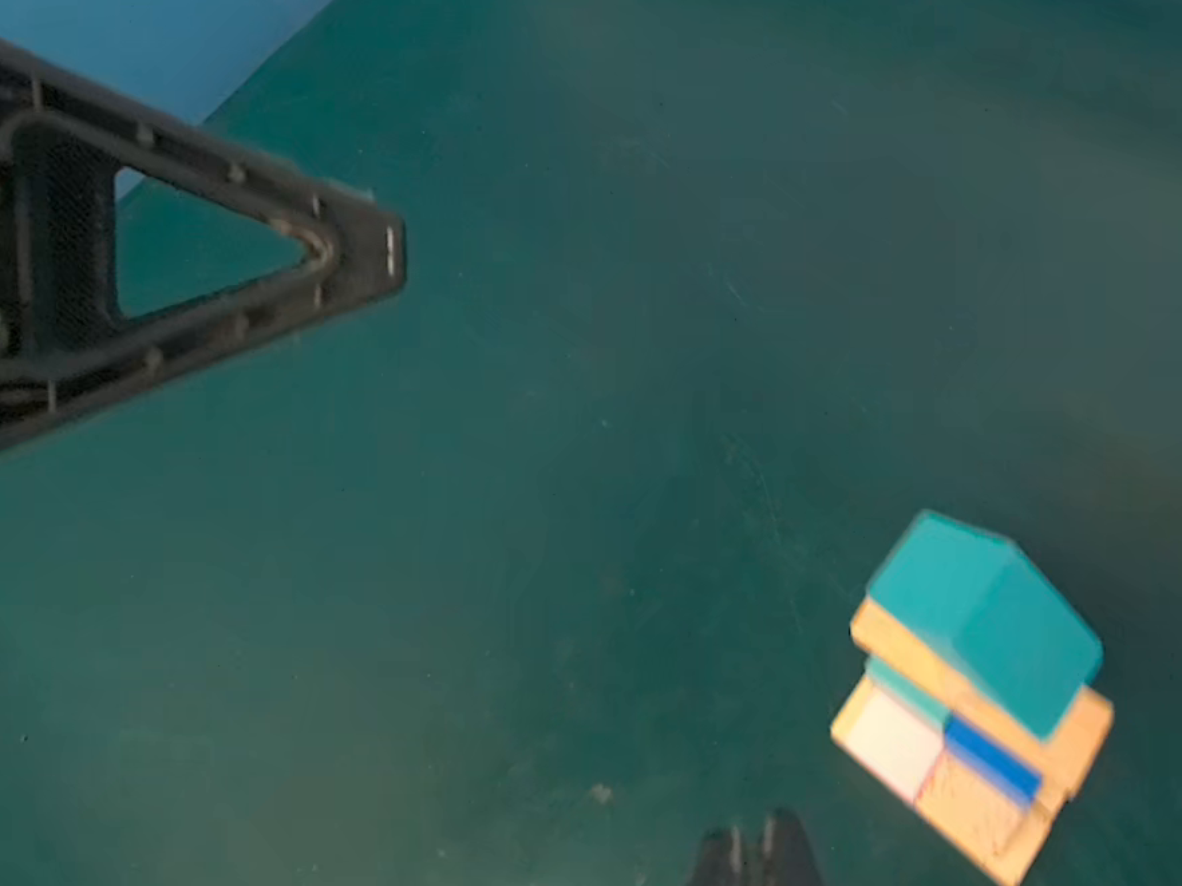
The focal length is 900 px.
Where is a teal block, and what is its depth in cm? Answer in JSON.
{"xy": [956, 581], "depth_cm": 23.3}
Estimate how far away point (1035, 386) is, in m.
0.39
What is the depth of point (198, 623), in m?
0.42
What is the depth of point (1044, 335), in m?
0.40
